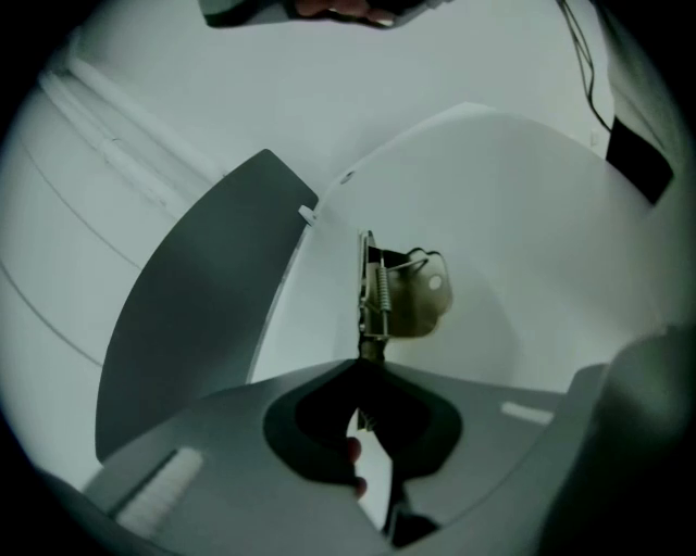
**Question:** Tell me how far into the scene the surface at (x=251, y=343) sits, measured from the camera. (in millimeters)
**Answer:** 276 mm

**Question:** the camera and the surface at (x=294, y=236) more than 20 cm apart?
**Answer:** Yes

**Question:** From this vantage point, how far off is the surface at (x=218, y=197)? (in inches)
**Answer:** 10.9 in

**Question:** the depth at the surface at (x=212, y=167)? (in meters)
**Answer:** 0.449 m

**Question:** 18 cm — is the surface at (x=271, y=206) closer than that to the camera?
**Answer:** No

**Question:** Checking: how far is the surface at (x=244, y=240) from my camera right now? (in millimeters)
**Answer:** 311 mm

